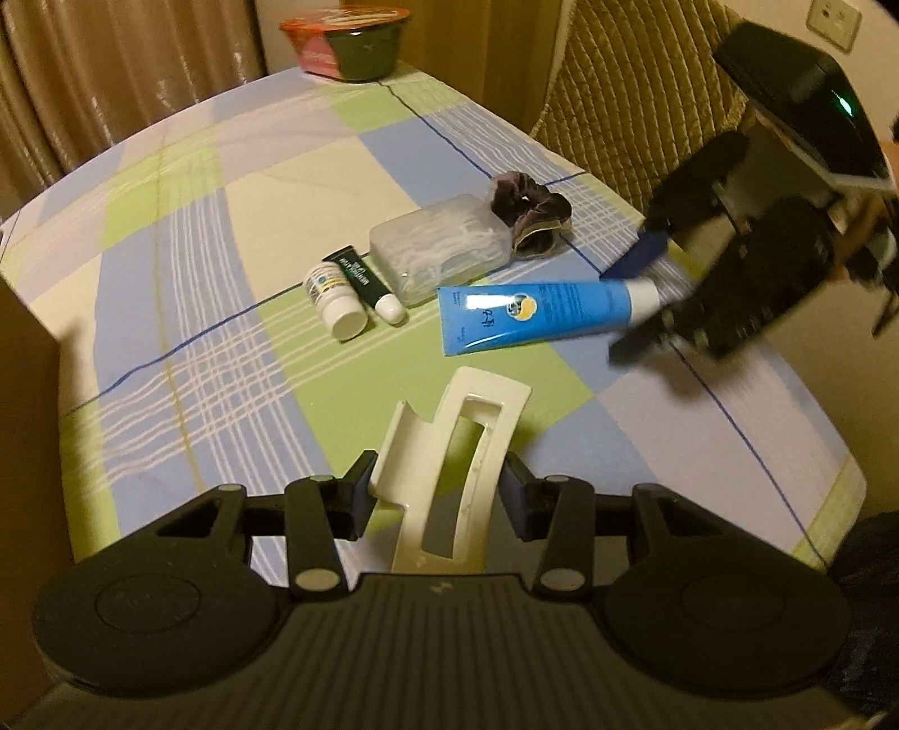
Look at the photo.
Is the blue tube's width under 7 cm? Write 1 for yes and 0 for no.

1

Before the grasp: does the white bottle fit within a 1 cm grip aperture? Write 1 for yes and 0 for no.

0

